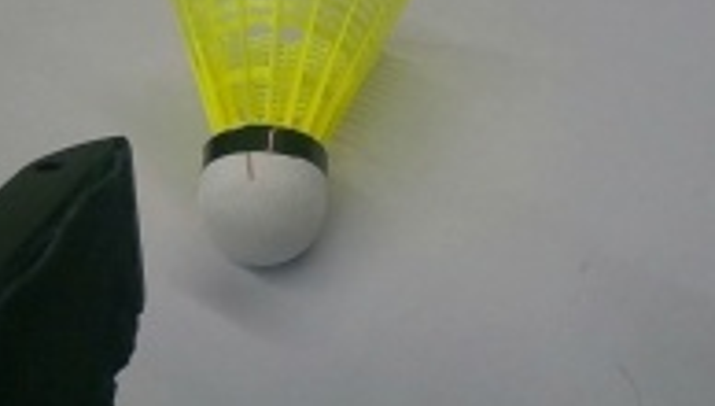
Tell me how far into the scene the shuttlecock at (281,35) sits, measured from the camera. Roughly is fine.

17 cm

Camera-to-spot at pixel (396,378) range? Roughly is fine.

15 cm

What's the length of the vector from the shuttlecock at (281,35) to the spot at pixel (396,378)? Roughly is fine.

7 cm

Work out how far the spot at pixel (296,71) is from the spot at pixel (197,164). Roughly is fine.

4 cm

Guess how far the spot at pixel (167,12) is from the lens. Roughly is fine.

24 cm

Estimate how far from the lens the spot at pixel (296,71) is. Roughly is fine.

17 cm

Please give distance of the spot at pixel (237,404) from the spot at pixel (167,12). Roughly is fine.

14 cm

Camera distance of the spot at pixel (263,382)? Roughly is fine.

16 cm

